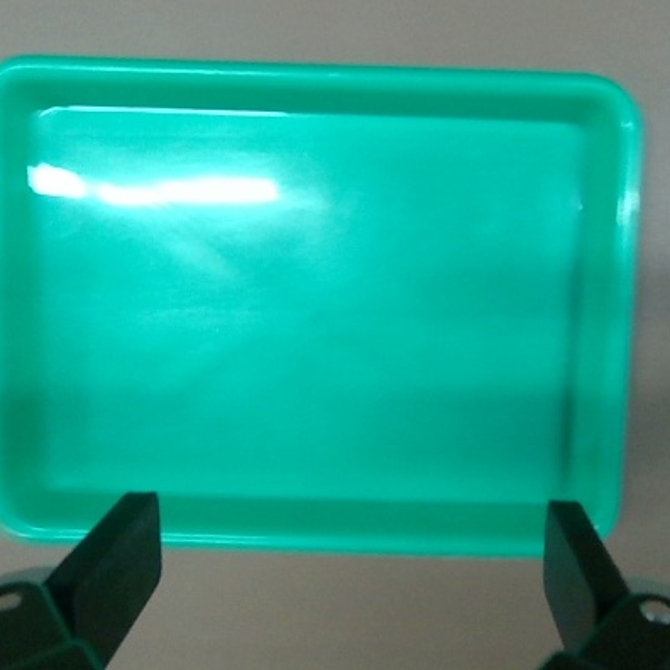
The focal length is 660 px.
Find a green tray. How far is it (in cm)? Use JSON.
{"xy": [315, 303], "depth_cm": 36.1}
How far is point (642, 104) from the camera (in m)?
0.355
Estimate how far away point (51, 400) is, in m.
0.364
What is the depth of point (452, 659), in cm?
38.1
